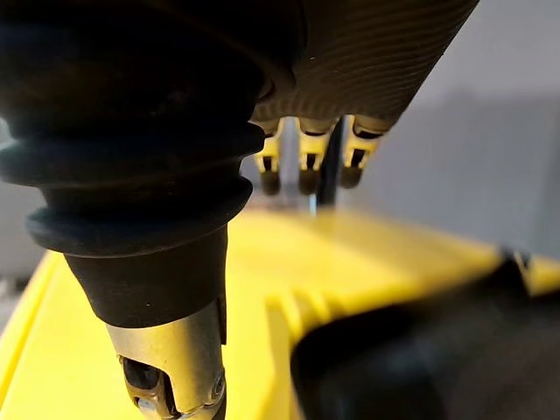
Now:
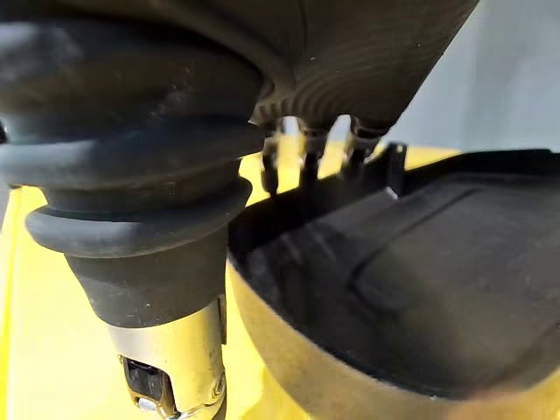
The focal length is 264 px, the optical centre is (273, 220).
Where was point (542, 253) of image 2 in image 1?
out of view
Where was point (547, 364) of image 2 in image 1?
out of view
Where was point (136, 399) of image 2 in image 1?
on the gripper
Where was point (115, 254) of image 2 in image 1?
on the gripper
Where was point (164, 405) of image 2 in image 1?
on the gripper
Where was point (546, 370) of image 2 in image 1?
out of view
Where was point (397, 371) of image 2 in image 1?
out of view
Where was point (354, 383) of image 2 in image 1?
out of view
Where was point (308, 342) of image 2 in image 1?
out of view
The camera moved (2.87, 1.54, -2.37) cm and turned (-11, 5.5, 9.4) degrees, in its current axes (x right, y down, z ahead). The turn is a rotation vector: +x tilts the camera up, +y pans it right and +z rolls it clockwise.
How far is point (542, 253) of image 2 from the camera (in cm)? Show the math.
In image 1: out of view, so can't triangulate
Depth by eye ~ 14.7 cm
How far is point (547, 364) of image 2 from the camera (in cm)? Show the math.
In image 1: out of view, so can't triangulate
Depth by eye ~ 8.9 cm
